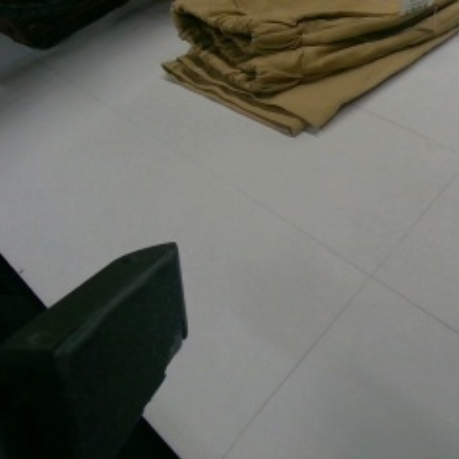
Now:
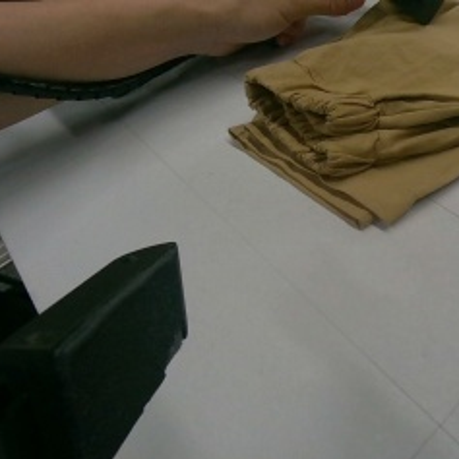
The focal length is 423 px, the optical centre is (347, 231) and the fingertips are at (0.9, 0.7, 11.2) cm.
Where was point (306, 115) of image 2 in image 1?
[234, 40]
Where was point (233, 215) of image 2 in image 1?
[174, 139]
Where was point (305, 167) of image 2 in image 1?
[237, 88]
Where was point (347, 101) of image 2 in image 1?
[269, 19]
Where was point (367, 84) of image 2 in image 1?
[289, 12]
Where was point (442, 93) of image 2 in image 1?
[357, 11]
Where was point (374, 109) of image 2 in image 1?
[296, 28]
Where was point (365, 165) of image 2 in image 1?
[293, 81]
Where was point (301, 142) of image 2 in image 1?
[232, 66]
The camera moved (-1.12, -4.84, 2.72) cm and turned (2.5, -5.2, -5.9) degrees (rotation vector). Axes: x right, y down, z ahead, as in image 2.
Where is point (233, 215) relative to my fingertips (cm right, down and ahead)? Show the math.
Match in image 1: (174, 139)
Lens distortion: small
With the camera's turn undone = (174, 139) rotated by (-2.5, 5.2, 5.9) degrees = (227, 146)
Disparity in y = 146 - 215 = -69 px
Pixels from centre = 146 - 231 = -85 px
Depth = (focal length × move down - pixels from centre × move ahead) / disparity = (423 × (-4.84) - (-85) × 2.72) / (-69) = (-2047.32 - (-231.2)) / (-69) = -1816.12 / (-69) = 26.3 cm
Right of the camera = (x - centre x) × depth / focal length = (233 - 347) × 26.3 / 423 = -7.1 cm
Down from the camera = (y - centre y) × depth / focal length = (215 - 231) × 26.3 / 423 = -1.0 cm
Offset = (right, down, depth) - fingertips = (-7.1, -1.0, 26.3) - (0.9, 0.7, 11.2) = (-8.0, -1.7, 15.1) cm
Would the fingertips close on that exact spot? no
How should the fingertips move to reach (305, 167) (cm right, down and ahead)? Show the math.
Match in image 1: (237, 88)
Lens distortion: small
With the camera's turn undone = (237, 88) rotated by (-2.5, 5.2, 5.9) degrees = (292, 102)
Disparity in y = 102 - 167 = -65 px
Pixels from centre = 102 - 231 = -129 px
Depth = (focal length × move down - pixels from centre × move ahead) / disparity = (423 × (-4.84) - (-129) × 2.72) / (-65) = (-2047.32 - (-350.88)) / (-65) = -1696.44 / (-65) = 26.1 cm
Right of the camera = (x - centre x) × depth / focal length = (305 - 347) × 26.1 / 423 = -2.6 cm
Down from the camera = (y - centre y) × depth / focal length = (167 - 231) × 26.1 / 423 = -3.9 cm
Offset = (right, down, depth) - fingertips = (-2.6, -3.9, 26.1) - (0.9, 0.7, 11.2) = (-3.5, -4.6, 14.9) cm
Would the fingertips close on that exact spot? no
